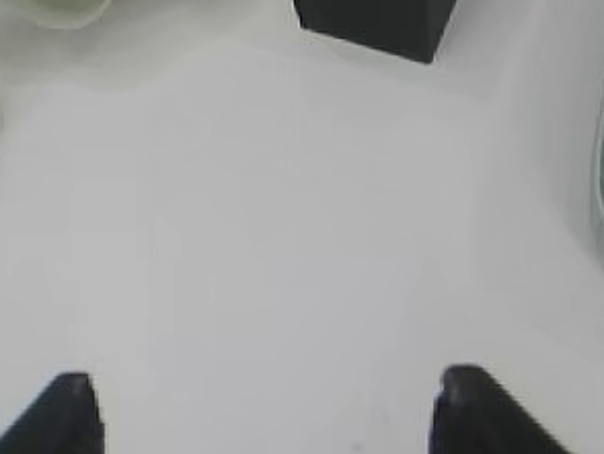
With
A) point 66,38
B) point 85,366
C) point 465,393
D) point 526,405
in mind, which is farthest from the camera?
point 66,38

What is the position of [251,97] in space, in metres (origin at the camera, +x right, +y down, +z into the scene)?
(-0.026, -0.067, 0.514)

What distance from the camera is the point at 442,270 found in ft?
1.548

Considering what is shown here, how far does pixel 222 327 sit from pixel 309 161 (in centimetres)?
9.2

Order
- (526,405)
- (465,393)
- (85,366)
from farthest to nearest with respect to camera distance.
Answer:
1. (85,366)
2. (526,405)
3. (465,393)

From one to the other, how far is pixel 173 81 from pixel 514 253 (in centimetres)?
19.5

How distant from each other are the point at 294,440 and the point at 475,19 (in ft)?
0.739

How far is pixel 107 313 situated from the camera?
49.2 cm

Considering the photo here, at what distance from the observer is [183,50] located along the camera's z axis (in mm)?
528

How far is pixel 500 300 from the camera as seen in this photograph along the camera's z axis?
46.3cm

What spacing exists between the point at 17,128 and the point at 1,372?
130 mm

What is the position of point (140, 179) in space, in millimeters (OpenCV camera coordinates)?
(-82, -24, 510)

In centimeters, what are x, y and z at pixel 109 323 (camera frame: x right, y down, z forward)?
(-9.4, 4.7, 49.0)

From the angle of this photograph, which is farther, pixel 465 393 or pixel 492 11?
pixel 492 11

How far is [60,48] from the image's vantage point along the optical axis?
541 millimetres

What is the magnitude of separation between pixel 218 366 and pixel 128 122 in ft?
0.454

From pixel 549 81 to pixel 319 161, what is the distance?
118 mm

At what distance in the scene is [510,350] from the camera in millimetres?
456

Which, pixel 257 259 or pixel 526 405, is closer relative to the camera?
pixel 526 405

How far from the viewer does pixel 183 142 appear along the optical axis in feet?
1.682

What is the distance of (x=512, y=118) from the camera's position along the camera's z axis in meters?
0.488

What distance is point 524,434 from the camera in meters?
0.100
